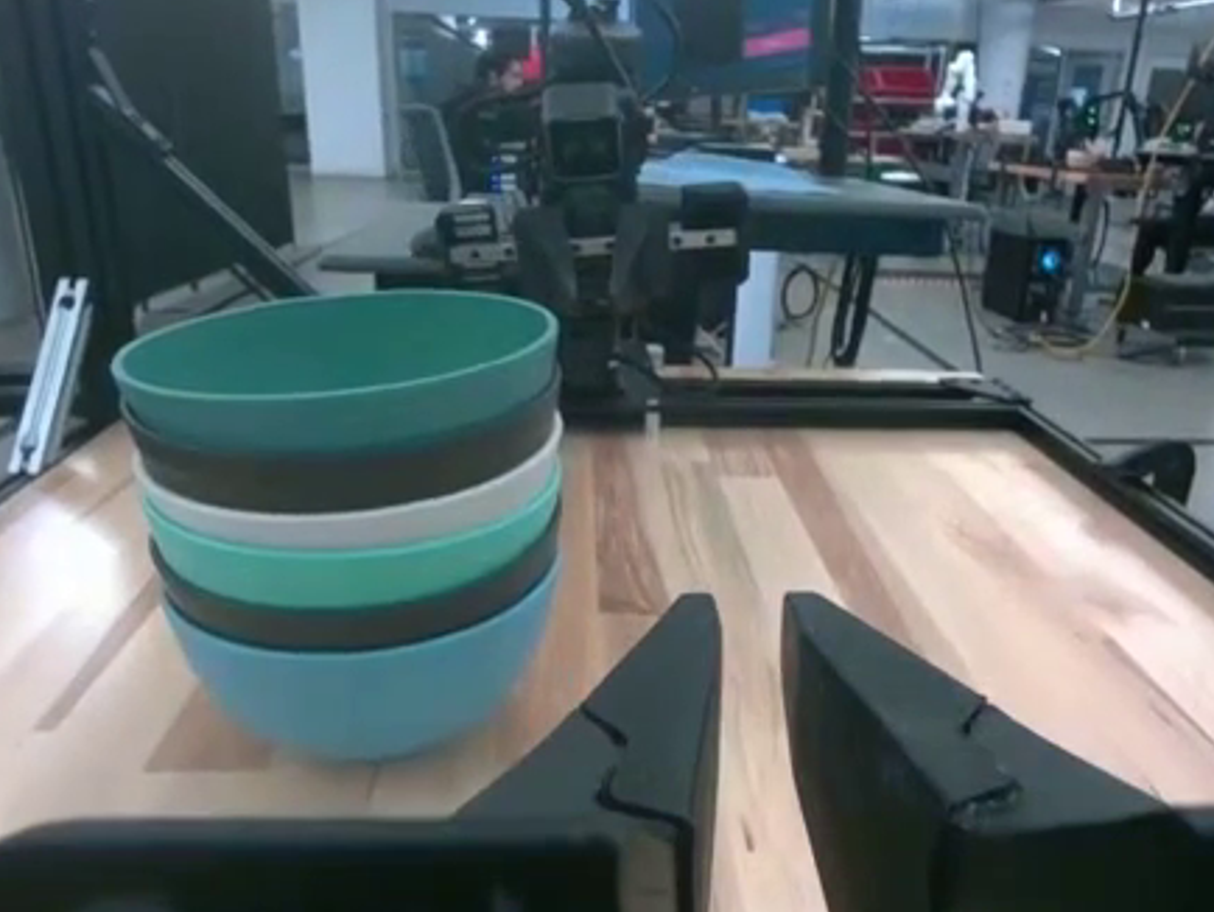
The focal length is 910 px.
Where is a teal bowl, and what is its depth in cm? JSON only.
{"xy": [437, 379], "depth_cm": 26.7}
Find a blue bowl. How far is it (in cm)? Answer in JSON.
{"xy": [351, 706], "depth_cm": 29.9}
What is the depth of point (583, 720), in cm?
7.2
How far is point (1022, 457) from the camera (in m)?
0.712
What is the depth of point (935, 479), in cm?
65.9
